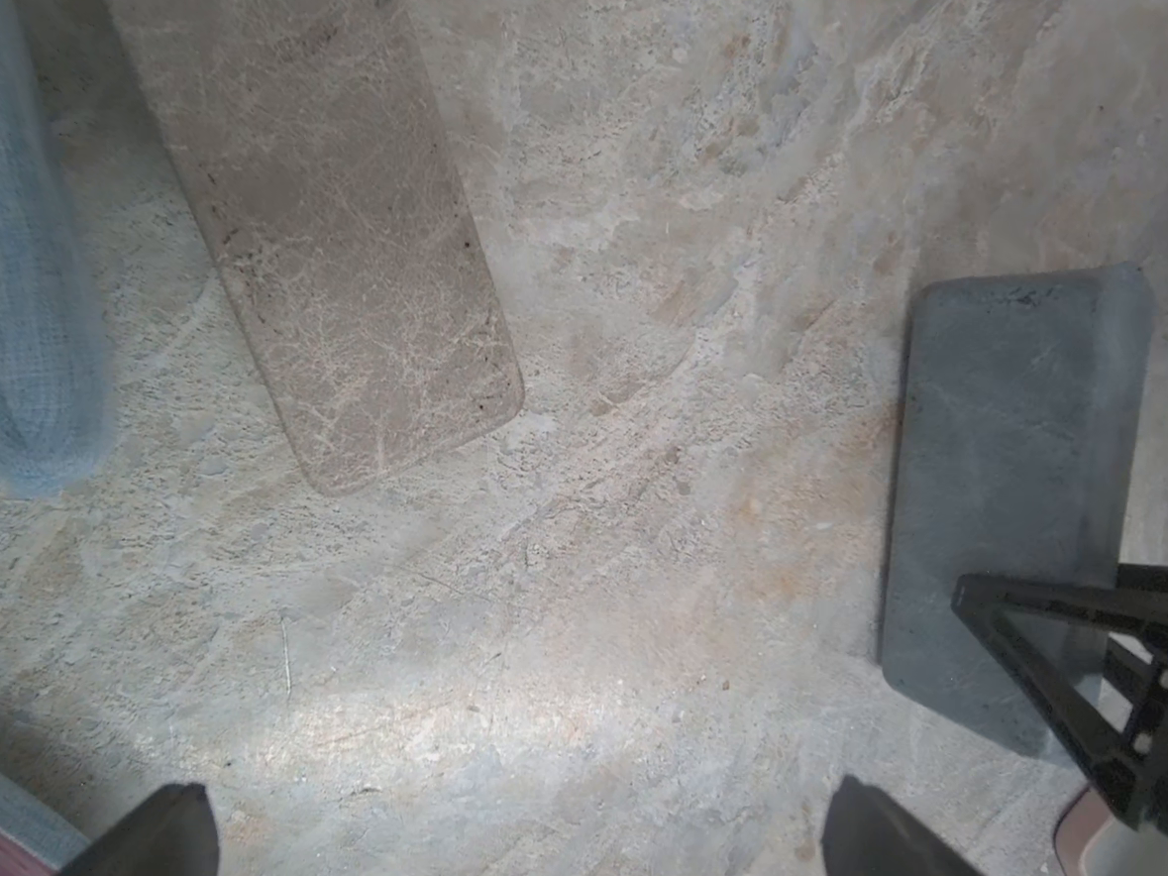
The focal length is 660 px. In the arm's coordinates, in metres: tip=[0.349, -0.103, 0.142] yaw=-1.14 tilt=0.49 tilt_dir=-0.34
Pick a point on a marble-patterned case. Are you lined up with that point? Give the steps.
Marble-patterned case: at (298, 169)
Where the gripper would land: (389, 546)
Error right in the picture ≈ -0.024 m
Error up in the picture ≈ 0.100 m
Picture right, in the arm's axes = (cos(yaw), sin(yaw)) = (cos(-1.14), sin(-1.14)) = (0.418, -0.909)
Picture up, in the arm's axes = (-sin(yaw), cos(yaw)) = (0.909, 0.418)
Move = error right · picture right + error up · picture up = -0.024 · (0.418, -0.909) + 0.100 · (0.909, 0.418) = (0.081, 0.064) m
New position = tip + move = (0.349, -0.103) + (0.081, 0.064) = (0.430, -0.039) m
Distance to move = √(0.081² + 0.064²) = 0.103 m
Lined up (within 0.02 m)? 0.103 ≥ 0.02, so no
